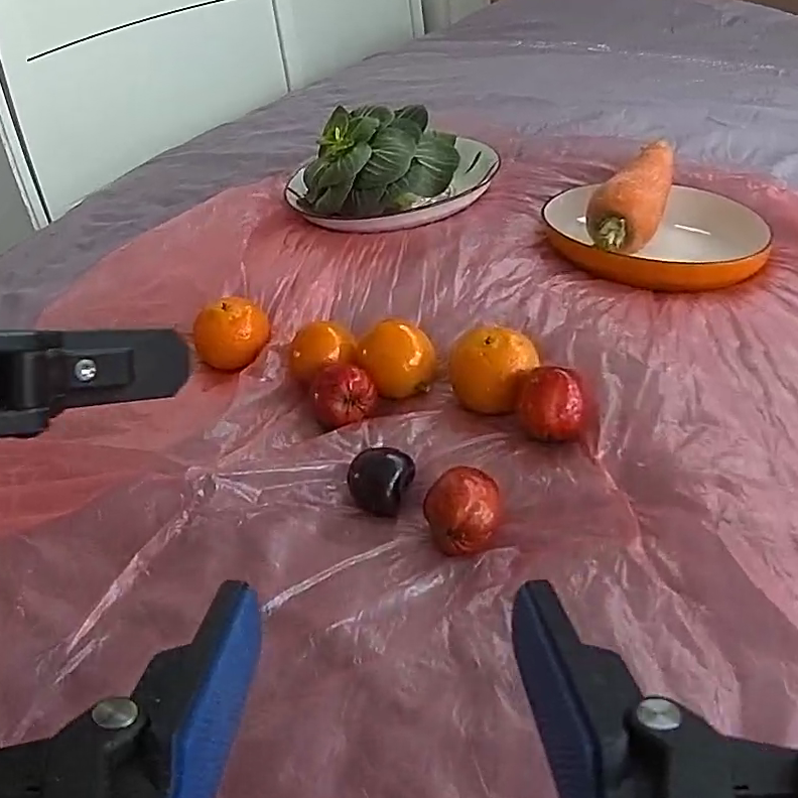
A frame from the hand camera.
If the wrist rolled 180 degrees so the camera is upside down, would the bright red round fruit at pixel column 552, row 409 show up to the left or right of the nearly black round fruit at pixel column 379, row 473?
left
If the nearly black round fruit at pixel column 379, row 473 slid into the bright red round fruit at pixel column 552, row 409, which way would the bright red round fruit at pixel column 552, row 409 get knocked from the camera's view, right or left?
right
